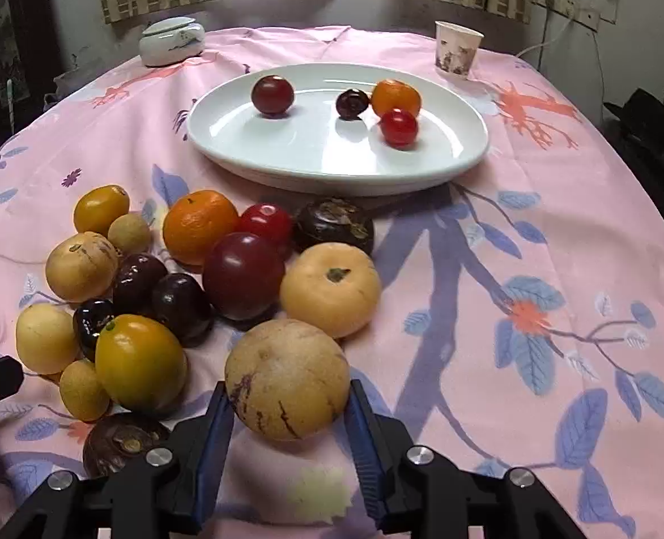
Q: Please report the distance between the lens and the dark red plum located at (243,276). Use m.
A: The dark red plum located at (243,276) sits about 0.149m away.
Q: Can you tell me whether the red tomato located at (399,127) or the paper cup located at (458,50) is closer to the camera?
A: It looks like the red tomato is nearer.
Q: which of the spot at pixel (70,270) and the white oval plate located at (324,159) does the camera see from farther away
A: The white oval plate located at (324,159) is the more distant one.
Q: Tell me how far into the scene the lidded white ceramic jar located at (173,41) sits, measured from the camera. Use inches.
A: Roughly 19.8in.
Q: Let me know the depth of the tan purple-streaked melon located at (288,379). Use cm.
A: Roughly 9.5cm from the viewpoint.
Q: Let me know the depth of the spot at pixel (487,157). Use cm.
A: Estimated at 28.0cm.
